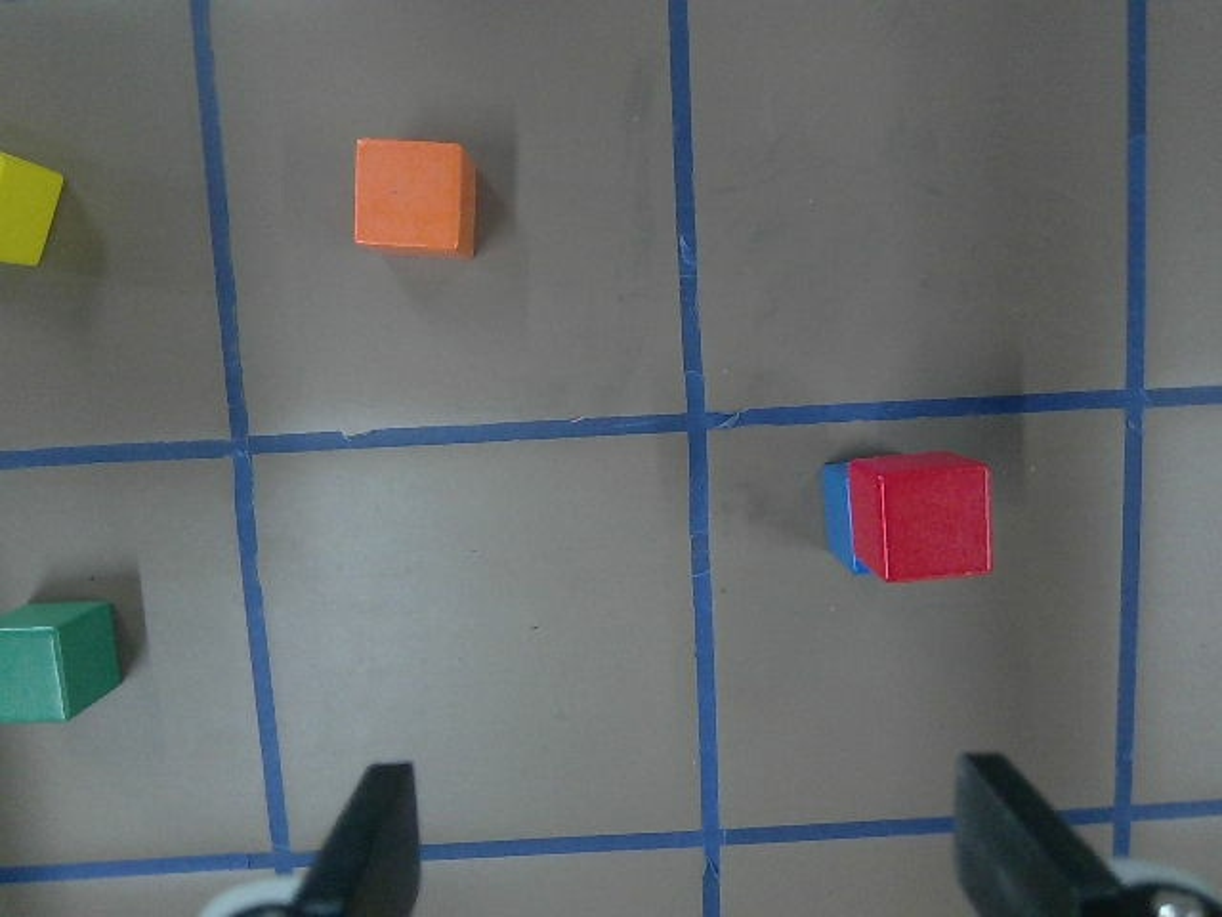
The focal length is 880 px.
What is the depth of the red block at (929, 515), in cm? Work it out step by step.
True size ≈ 6.0 cm
Edges: (854, 521), (989, 512)
Apparent size = √((989 - 854)² + (521 - 512)²) = 135 px
Depth = focal length × true size / apparent size = 880 × 6.0 / 135 = 39.1 cm
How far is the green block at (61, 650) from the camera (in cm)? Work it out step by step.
True size ≈ 6.3 cm
Edges: (61, 604), (61, 721)
Apparent size = 721 - 604 = 117 px
Depth = focal length × true size / apparent size = 880 × 6.3 / 117 = 47.4 cm
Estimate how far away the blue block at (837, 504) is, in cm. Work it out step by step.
True size ≈ 5.9 cm
Edges: (829, 464), (852, 572)
Apparent size = √((852 - 829)² + (572 - 464)²) = 110 px
Depth = focal length × true size / apparent size = 880 × 5.9 / 110 = 47.2 cm
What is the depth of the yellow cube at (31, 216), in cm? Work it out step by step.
True size ≈ 5.1 cm
Edges: (31, 163), (31, 264)
Apparent size = 264 - 163 = 101 px
Depth = focal length × true size / apparent size = 880 × 5.1 / 101 = 44.4 cm
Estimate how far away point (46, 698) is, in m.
0.440
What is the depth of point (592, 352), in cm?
47.2
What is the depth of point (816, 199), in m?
0.464
